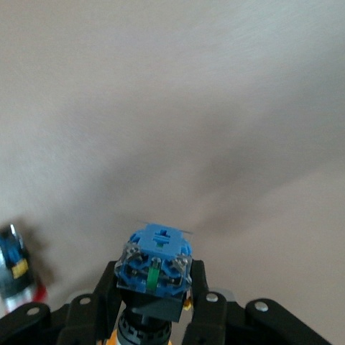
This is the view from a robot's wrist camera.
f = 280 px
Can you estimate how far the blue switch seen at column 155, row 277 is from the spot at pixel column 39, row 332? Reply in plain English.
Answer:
Measured in 3D, the distance from the spot at pixel column 39, row 332 to the blue switch seen at column 155, row 277 is 4.8 centimetres.
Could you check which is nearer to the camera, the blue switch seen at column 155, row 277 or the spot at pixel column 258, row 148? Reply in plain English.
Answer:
Measured from the camera, the closer of the blue switch seen at column 155, row 277 and the spot at pixel column 258, row 148 is the blue switch seen at column 155, row 277.
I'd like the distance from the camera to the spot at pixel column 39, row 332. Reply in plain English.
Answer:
The spot at pixel column 39, row 332 has a depth from the camera of 10.3 centimetres.
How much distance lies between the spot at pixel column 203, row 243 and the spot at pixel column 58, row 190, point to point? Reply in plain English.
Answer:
The Euclidean distance from the spot at pixel column 203, row 243 to the spot at pixel column 58, row 190 measures 13.6 centimetres.
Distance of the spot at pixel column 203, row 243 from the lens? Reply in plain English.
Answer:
The spot at pixel column 203, row 243 sits 24.7 centimetres from the camera.
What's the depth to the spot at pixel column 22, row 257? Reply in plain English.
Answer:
By my estimate, the spot at pixel column 22, row 257 is 25.3 centimetres from the camera.
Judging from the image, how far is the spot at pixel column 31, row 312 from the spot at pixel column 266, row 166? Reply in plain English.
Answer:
Straight-line distance, the spot at pixel column 31, row 312 to the spot at pixel column 266, row 166: 18.2 centimetres.
